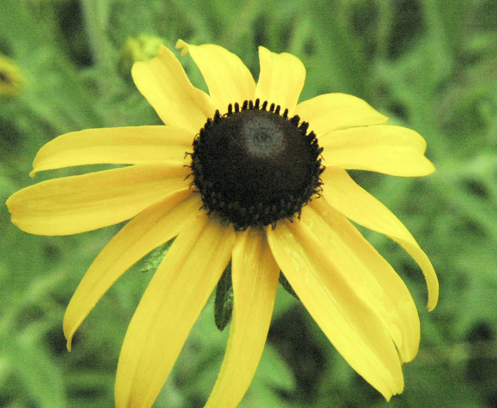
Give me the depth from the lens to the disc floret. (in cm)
8.6
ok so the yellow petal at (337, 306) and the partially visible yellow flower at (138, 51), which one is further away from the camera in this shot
partially visible yellow flower
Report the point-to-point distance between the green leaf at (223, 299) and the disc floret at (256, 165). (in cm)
1.8
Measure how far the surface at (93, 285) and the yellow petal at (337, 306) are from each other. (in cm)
3.1
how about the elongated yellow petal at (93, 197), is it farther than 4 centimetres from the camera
Yes.
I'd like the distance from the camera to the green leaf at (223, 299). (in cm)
8.6
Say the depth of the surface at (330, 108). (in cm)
10.3
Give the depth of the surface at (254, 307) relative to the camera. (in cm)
8.4
